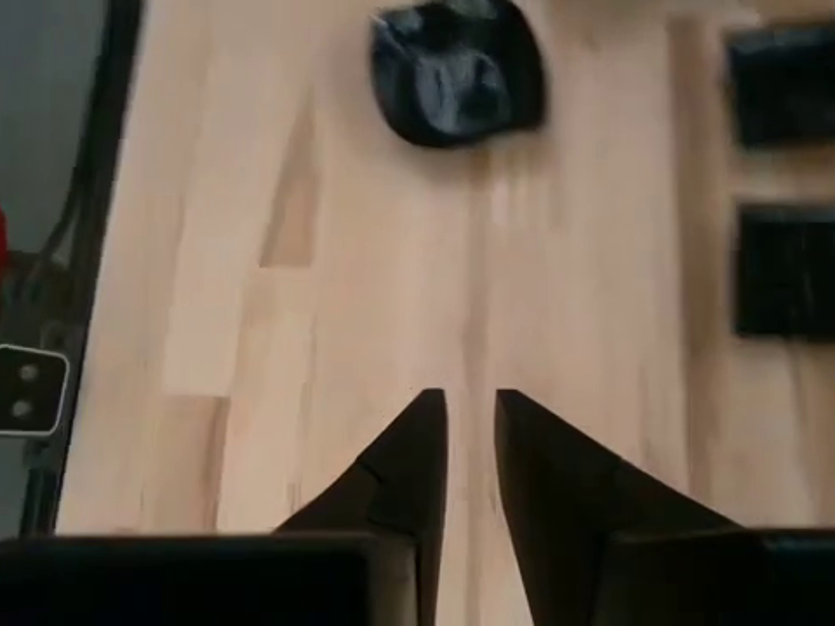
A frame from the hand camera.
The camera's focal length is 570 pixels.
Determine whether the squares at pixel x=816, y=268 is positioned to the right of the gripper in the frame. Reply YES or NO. YES
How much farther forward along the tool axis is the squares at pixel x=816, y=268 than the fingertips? About 14.0 cm, forward only.
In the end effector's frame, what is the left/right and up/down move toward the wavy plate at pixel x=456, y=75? Shift 0.6 cm right and 6.8 cm up.
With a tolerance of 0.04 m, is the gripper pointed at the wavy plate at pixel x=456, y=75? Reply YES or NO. NO
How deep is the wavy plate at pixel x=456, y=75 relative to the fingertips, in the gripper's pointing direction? Still 21.3 cm.
